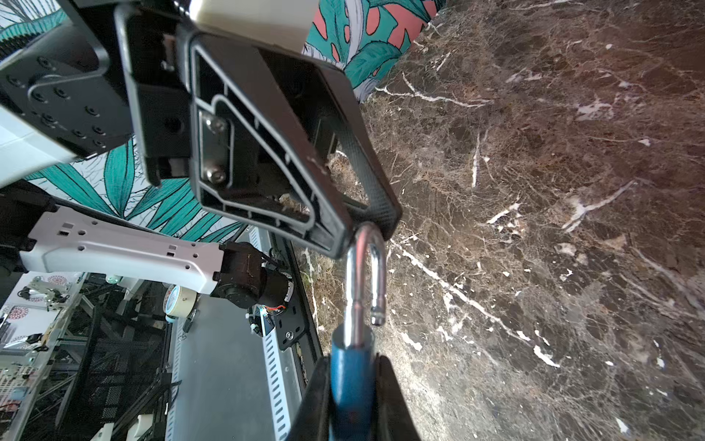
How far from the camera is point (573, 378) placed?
21.6cm

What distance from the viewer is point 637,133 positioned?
25.0 centimetres

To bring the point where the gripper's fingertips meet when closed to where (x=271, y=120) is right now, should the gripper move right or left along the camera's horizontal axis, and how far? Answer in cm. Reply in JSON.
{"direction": "left", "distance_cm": 2.4}

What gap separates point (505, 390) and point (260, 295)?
0.362 m

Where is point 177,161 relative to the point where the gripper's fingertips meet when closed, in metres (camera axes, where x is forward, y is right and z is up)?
(0.020, -0.078, 0.080)

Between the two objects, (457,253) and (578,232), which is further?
(457,253)

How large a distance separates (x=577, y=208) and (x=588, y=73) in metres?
0.170

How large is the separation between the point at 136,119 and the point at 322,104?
7.3 centimetres

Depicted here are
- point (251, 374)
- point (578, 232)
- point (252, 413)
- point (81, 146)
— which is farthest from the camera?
point (251, 374)

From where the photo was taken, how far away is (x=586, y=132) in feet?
0.913

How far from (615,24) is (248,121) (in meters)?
0.465

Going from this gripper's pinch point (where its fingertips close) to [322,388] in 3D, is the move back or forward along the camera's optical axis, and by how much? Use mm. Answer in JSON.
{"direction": "back", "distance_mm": 21}

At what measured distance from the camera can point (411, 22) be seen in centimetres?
57.9

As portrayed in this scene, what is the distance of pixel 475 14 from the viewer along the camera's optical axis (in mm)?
458

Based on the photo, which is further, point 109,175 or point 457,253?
point 109,175

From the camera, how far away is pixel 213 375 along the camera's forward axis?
0.550 m

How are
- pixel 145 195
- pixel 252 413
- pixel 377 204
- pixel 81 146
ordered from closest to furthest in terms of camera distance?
pixel 377 204
pixel 81 146
pixel 252 413
pixel 145 195

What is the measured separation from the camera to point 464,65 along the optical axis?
0.428 m

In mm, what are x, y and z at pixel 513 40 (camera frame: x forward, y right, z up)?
(384, 255, 274)

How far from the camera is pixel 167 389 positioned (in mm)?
647

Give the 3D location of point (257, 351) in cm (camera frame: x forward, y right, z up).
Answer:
(48.9, -18.2, -22.7)

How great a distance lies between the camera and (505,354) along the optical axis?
0.824ft

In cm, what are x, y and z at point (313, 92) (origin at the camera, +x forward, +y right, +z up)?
(11.6, -1.7, 6.0)

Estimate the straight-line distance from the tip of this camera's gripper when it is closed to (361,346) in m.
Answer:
0.027

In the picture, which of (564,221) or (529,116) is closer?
(564,221)

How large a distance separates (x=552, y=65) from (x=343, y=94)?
14.99 inches

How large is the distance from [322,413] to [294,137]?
75 mm
